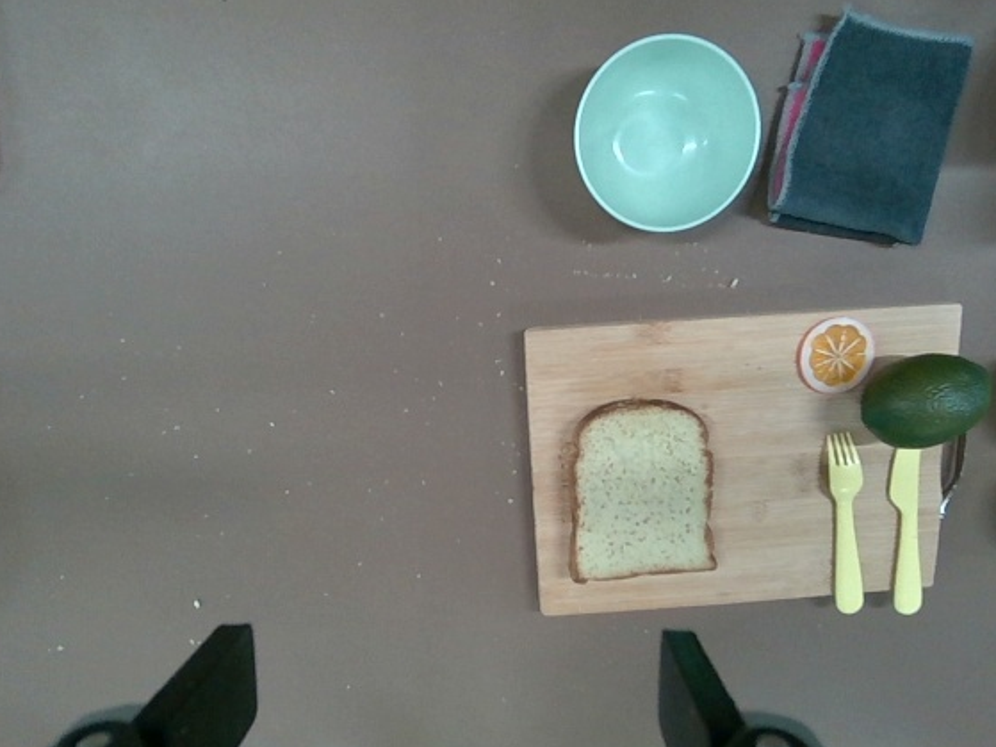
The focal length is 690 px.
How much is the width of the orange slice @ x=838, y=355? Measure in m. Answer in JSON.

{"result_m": 0.058}

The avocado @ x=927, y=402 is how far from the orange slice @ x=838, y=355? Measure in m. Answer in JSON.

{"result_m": 0.070}

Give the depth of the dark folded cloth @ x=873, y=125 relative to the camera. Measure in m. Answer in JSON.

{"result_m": 0.476}

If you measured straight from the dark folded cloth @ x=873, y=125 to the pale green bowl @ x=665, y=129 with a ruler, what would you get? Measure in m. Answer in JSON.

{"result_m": 0.146}

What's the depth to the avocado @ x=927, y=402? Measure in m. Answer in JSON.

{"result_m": 0.468}

